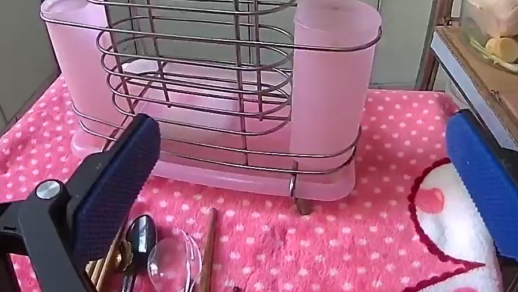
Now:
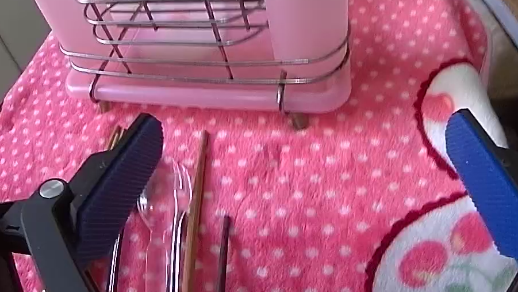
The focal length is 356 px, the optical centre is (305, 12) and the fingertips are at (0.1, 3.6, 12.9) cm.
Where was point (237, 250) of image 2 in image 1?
out of view
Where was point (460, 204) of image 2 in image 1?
[450, 282]
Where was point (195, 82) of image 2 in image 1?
[208, 162]
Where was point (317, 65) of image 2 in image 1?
[327, 160]
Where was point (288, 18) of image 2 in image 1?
[310, 117]
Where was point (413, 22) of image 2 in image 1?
[408, 123]
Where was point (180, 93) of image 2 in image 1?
[191, 171]
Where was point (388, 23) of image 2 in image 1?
[386, 123]
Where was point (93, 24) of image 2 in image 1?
[115, 93]
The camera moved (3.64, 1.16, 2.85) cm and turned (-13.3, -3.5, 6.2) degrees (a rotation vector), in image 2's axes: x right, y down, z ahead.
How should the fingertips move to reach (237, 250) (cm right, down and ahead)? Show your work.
Match in image 1: out of view, so can't triangulate
Depth ~ 19.2 cm
Right of the camera ~ -4.4 cm
Down from the camera ~ 15.6 cm
From the fingertips = (right, down, depth) - fingertips = (-4.4, 15.6, 19.2) - (0.1, 3.6, 12.9) = (-4.5, 12.0, 6.3) cm
Between the fingers? no
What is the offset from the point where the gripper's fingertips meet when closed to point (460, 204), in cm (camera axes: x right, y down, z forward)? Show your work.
Match in image 1: (450, 282)
Lens distortion: too large to triangulate
Depth ~ 19.4 cm
Right of the camera ~ 10.3 cm
Down from the camera ~ 12.7 cm
From the fingertips = (right, down, depth) - fingertips = (10.3, 12.7, 19.4) - (0.1, 3.6, 12.9) = (10.2, 9.1, 6.5) cm
Between the fingers? no
